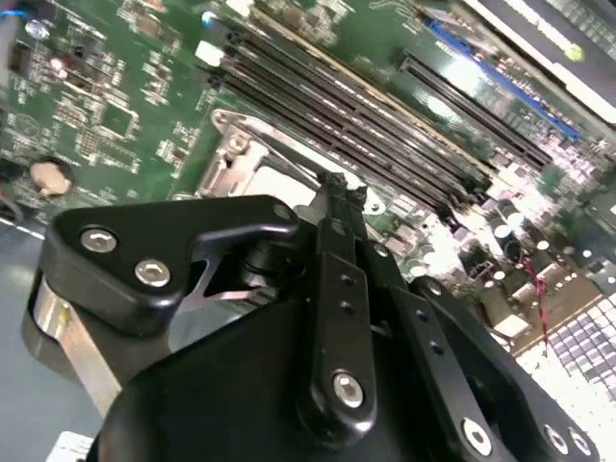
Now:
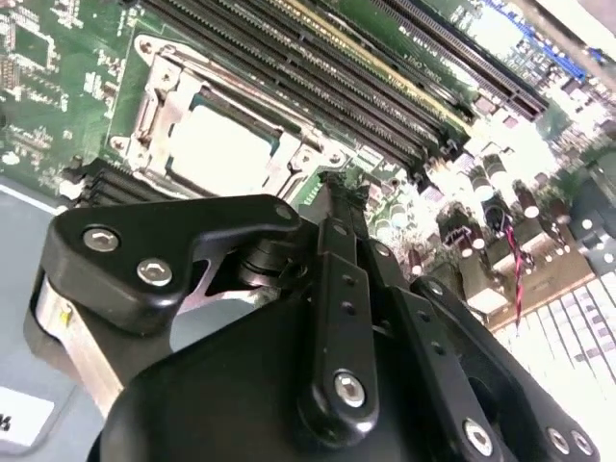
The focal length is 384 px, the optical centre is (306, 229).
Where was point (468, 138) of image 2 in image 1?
[487, 186]
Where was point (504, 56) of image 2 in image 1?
[515, 122]
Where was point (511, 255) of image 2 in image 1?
[528, 283]
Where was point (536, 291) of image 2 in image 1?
[553, 313]
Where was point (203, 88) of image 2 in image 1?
[268, 151]
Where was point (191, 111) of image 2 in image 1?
[254, 171]
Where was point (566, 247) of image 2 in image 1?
[573, 274]
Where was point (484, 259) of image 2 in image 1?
[503, 289]
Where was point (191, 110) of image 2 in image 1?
[255, 170]
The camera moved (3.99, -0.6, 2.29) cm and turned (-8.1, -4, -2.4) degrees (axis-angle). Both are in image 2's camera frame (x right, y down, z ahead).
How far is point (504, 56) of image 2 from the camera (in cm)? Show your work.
Same point in image 1: (515, 122)
Lens distortion: small
Without the rotation = (515, 122) rotated by (8.1, 4, 2.4) degrees = (569, 65)
Disparity in x = 569 − 504 = 65 px
Pixels from centre = 569 − 306 = 263 px
Depth = (focal length × move right − pixels from centre × move ahead) ÷ disparity = (384 × 3.99 − 263 × 2.29) ÷ 65 = (1532.16 − 602.27) ÷ 65 = 929.89 ÷ 65 = 14.3 cm
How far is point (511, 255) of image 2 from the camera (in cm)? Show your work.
Same point in image 1: (528, 283)
Lens distortion: small
Without the rotation = (528, 283) rotated by (8.1, 4, 2.4) degrees = (561, 240)
Disparity in x = 561 − 511 = 50 px
Pixels from centre = 561 − 306 = 255 px
Depth = (focal length × move right − pixels from centre × move ahead) ÷ disparity = (384 × 3.99 − 255 × 2.29) ÷ 50 = (1532.16 − 583.95) ÷ 50 = 948.21 ÷ 50 = 19.0 cm
